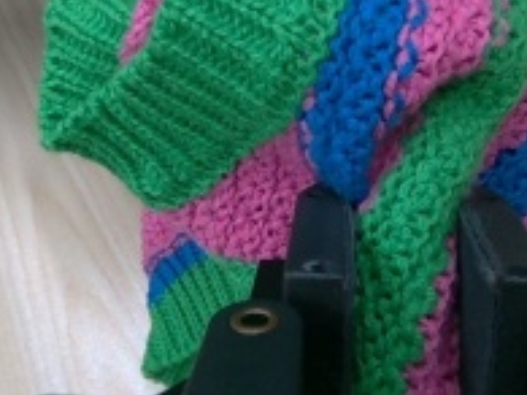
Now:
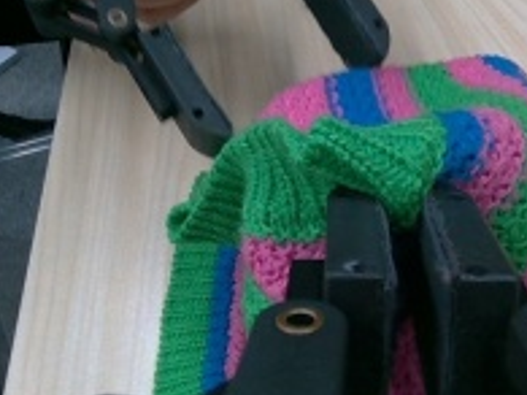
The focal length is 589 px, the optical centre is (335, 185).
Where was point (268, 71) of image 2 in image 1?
hidden
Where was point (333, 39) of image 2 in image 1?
moved
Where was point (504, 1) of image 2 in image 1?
out of view
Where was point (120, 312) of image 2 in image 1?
out of view
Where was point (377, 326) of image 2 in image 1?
on the gripper
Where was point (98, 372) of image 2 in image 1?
out of view
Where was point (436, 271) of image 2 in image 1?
on the gripper
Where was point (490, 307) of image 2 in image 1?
on the gripper
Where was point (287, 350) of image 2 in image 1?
on the gripper
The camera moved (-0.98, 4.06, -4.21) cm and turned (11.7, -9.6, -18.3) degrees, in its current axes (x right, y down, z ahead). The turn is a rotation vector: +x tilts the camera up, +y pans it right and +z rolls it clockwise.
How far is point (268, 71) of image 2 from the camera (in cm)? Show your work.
Same point in image 1: hidden, so can't triangulate
Depth ≈ 27.9 cm
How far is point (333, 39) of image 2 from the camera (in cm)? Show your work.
Same point in image 1: it moved, so can't triangulate
Depth ≈ 19.9 cm
